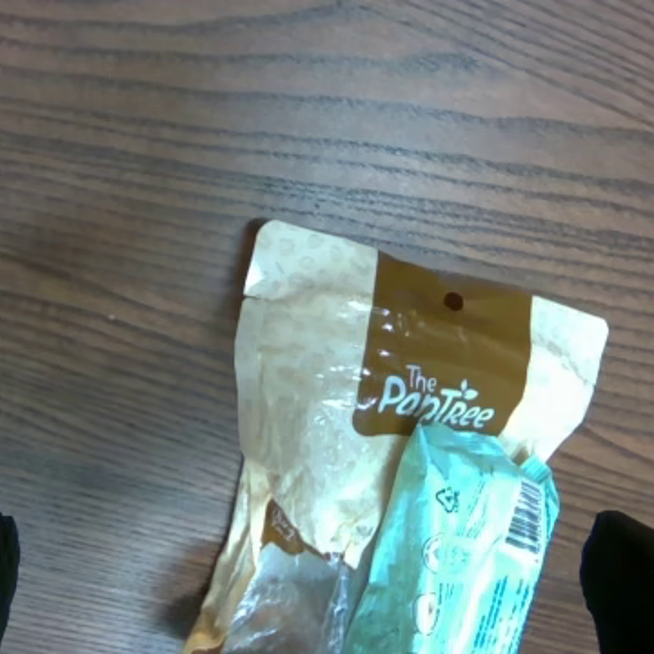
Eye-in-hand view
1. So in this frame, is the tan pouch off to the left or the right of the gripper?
Right
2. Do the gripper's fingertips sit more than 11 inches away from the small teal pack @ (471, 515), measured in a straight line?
No
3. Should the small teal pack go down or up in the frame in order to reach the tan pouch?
Up
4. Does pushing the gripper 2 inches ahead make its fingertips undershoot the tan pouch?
Yes
